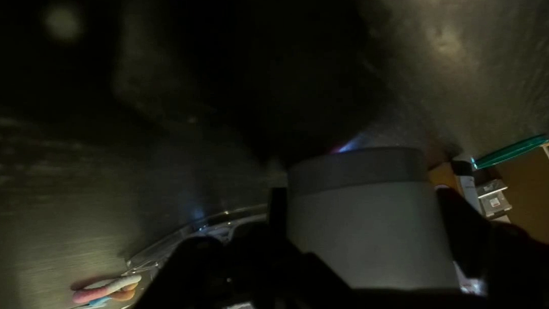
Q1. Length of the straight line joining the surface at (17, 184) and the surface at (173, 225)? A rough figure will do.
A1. Around 11 centimeters.

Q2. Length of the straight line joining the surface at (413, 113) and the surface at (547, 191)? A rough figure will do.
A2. Around 351 centimeters.

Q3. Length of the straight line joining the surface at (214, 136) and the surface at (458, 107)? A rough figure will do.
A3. Around 11 centimeters.

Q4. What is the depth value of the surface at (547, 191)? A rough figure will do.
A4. Around 289 centimeters.

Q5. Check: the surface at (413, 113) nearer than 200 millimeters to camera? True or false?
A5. True.

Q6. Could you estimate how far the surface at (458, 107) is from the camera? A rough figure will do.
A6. Around 16 centimeters.

